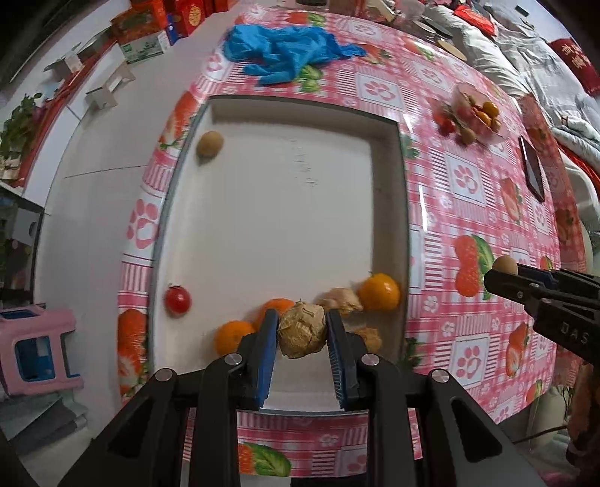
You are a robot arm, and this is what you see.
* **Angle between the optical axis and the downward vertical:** 13 deg
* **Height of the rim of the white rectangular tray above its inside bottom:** 2.8 centimetres
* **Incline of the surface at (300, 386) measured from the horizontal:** 0 deg
